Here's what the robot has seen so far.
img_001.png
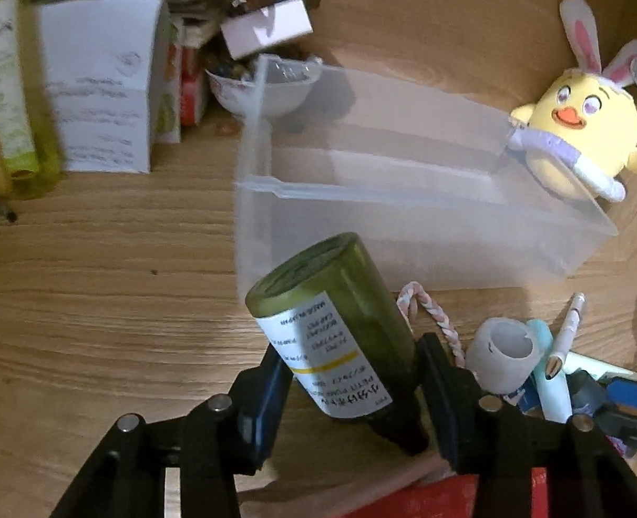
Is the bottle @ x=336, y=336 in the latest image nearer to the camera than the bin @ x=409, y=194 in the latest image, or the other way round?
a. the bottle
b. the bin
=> a
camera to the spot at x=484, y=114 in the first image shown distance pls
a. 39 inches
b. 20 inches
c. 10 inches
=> c
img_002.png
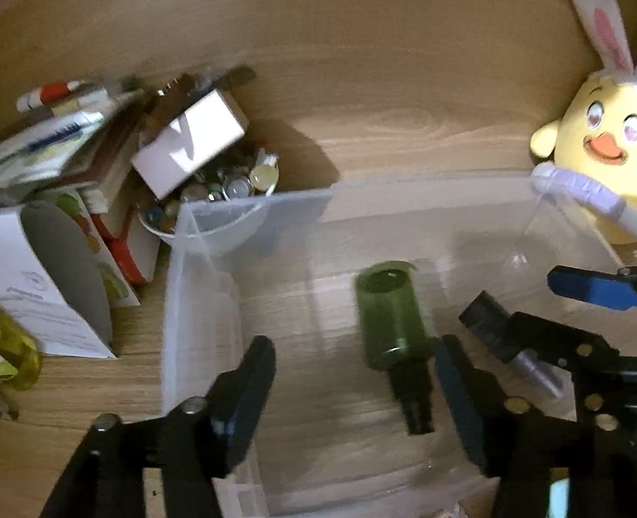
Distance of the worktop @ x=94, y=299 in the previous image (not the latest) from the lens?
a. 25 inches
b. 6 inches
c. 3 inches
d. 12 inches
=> b
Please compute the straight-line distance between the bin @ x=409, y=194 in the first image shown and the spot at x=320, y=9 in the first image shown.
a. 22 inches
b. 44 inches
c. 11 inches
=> c
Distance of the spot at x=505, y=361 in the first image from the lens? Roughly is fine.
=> 5 inches
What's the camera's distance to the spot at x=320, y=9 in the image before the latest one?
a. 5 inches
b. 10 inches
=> b
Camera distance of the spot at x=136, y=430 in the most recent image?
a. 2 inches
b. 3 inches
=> b
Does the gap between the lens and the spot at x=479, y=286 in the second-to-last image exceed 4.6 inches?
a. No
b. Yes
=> b
